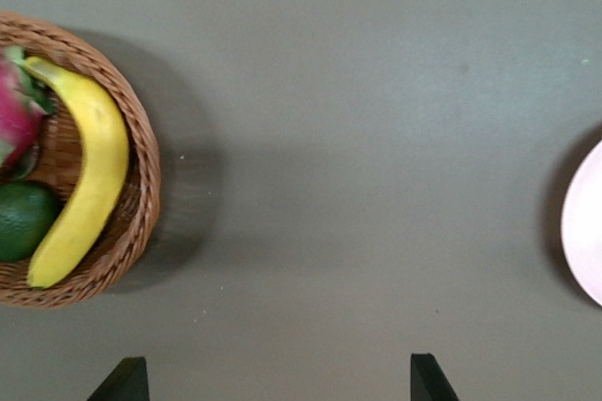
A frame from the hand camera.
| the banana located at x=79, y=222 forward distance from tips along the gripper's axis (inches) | 8.1 |
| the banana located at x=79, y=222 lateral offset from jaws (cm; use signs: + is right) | -17.6 |
